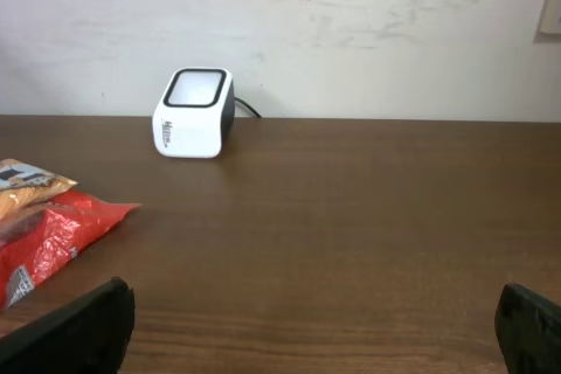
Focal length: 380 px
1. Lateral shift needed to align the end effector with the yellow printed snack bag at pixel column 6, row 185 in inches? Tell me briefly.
Looks like 11.9 inches to the left.
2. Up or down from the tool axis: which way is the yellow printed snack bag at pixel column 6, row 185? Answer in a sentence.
It's down in the gripper's frame.
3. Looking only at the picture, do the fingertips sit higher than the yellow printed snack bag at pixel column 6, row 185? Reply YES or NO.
NO.
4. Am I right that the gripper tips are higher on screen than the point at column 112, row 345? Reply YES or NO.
YES.
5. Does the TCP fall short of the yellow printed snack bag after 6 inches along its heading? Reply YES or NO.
YES.
